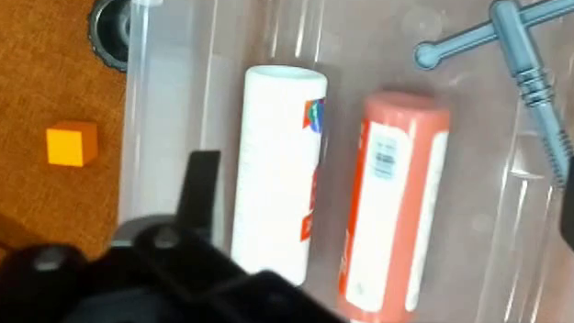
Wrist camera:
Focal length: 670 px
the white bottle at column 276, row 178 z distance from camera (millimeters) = 435
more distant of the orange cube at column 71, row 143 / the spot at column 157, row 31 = orange cube at column 71, row 143
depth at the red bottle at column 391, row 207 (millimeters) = 435
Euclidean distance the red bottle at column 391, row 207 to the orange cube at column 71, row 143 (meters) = 0.229
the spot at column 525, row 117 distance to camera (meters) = 0.443
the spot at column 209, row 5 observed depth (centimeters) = 38.9
